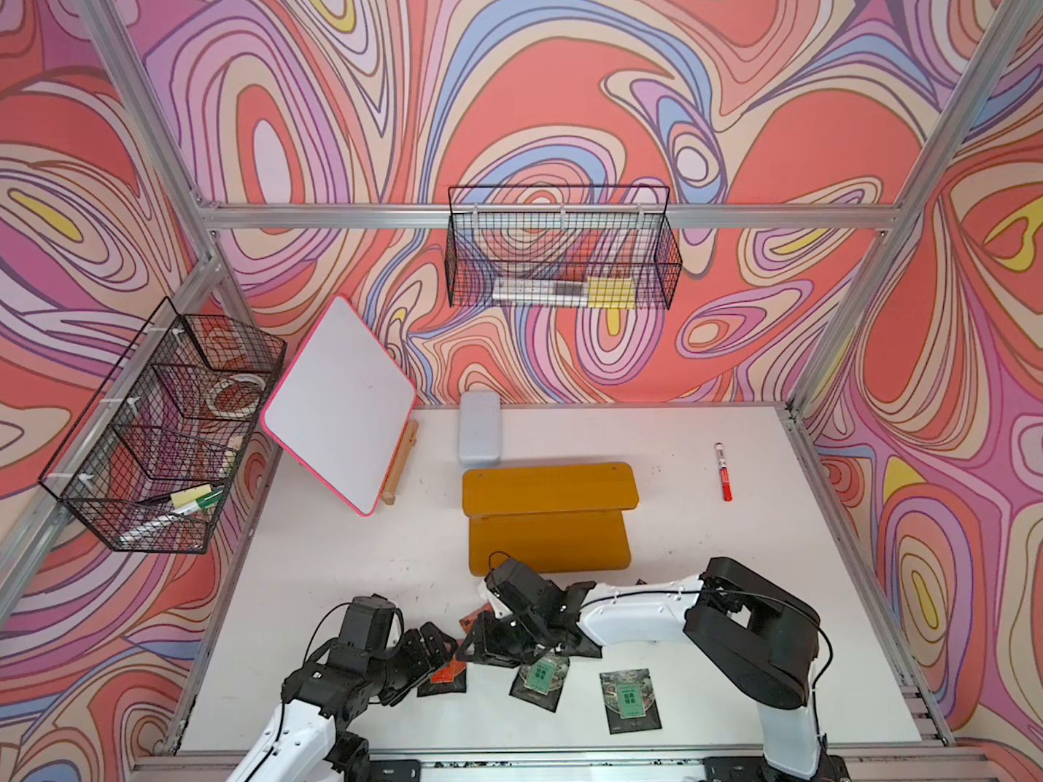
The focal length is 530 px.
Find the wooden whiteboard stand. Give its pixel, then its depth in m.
(409, 440), 1.093 m
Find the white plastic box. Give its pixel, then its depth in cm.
(479, 410), 119.5 cm
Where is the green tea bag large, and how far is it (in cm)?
(629, 702), 82.1 cm
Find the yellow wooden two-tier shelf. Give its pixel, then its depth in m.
(556, 518), 1.027 m
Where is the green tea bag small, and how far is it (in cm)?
(540, 683), 83.6 cm
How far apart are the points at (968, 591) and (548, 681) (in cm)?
63.9
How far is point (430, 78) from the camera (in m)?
0.78
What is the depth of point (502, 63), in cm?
77.2
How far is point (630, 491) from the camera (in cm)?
90.5
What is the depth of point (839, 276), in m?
1.02
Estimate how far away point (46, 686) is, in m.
0.63
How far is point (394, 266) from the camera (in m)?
1.01
